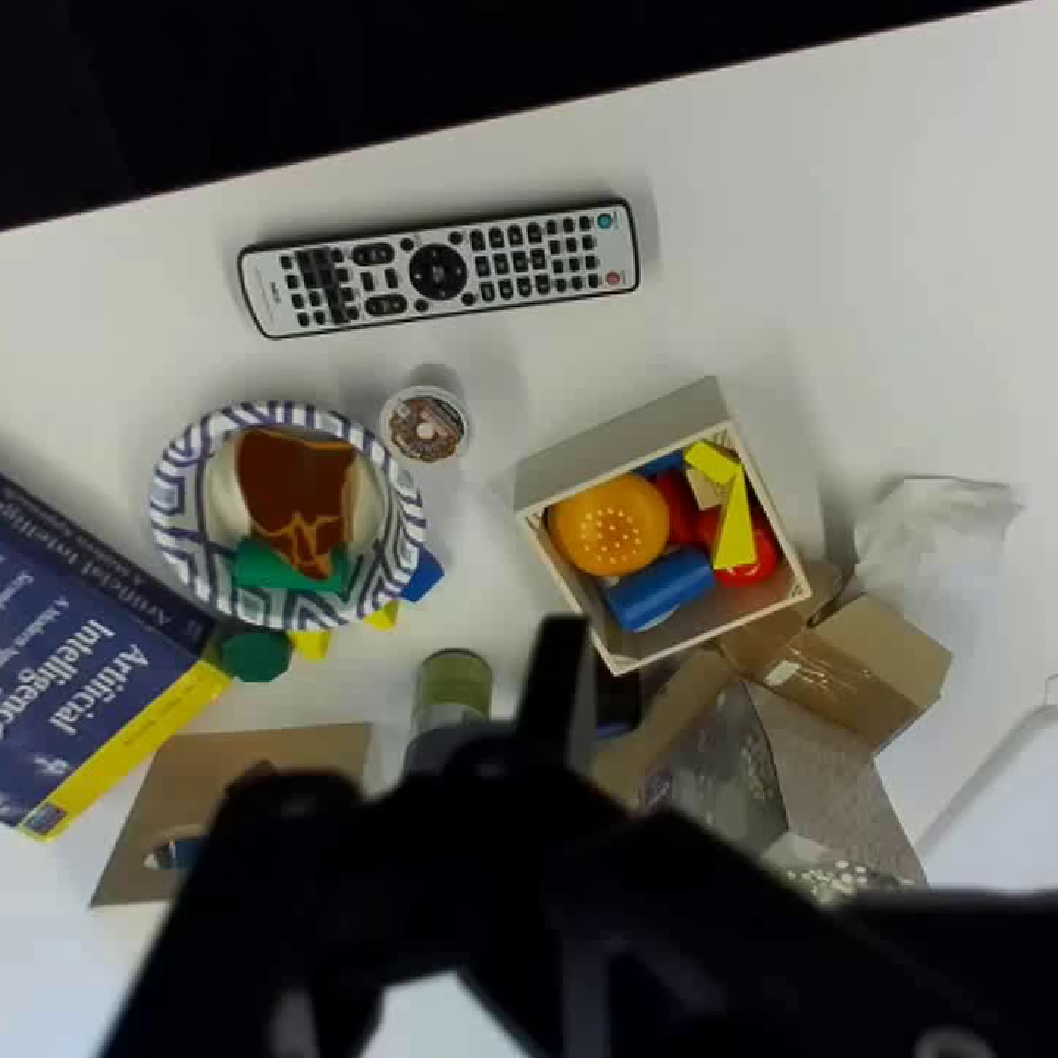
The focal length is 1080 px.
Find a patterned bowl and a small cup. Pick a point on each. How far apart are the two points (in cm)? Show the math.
Patterned bowl: at (397, 485), depth ≈ 60.1 cm
Small cup: at (425, 425), depth ≈ 58.4 cm
Gap across the image ≈ 3.7 cm
Depth gap = 60.1 - 58.4 = 1.7 cm
Straight-line distance = sqrt(gap across the image^2 + depth gap^2) = sqrt(3.7^2 + 1.7^2) = 4.1 cm
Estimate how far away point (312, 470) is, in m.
0.608
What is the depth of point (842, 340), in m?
0.629
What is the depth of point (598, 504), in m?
0.603
